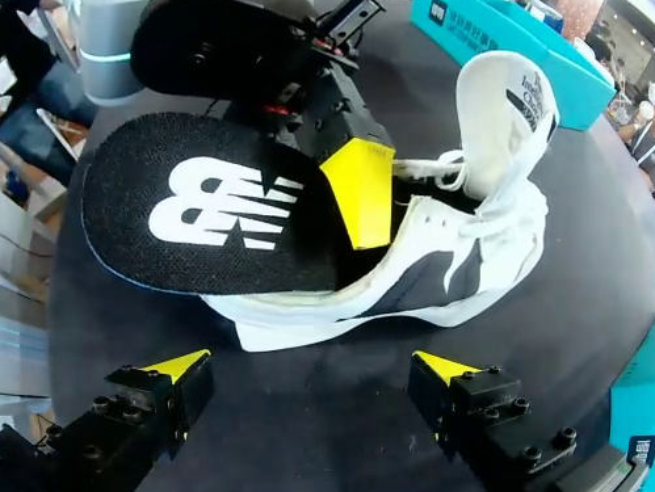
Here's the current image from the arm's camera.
In camera coordinates, the insole at (x=202, y=215) has a depth of 7.3 cm.
The camera sees the shoe at (x=464, y=266) at a depth of 14.2 cm.
Subtracting the depth of the surface at (x=509, y=261) from that of the surface at (x=410, y=319) gives 4.3 cm.
When the surface at (x=180, y=213) and the surface at (x=374, y=257) are compared by distance to the camera, the closer is the surface at (x=180, y=213).
Comparing the surface at (x=433, y=106) and the surface at (x=318, y=168), the smaller distance from the camera belongs to the surface at (x=318, y=168).
The z-distance from the camera to the surface at (x=197, y=385) is 8.6 cm.
The segment joining the surface at (x=509, y=261) and the insole at (x=202, y=215) has a length of 18.9 cm.
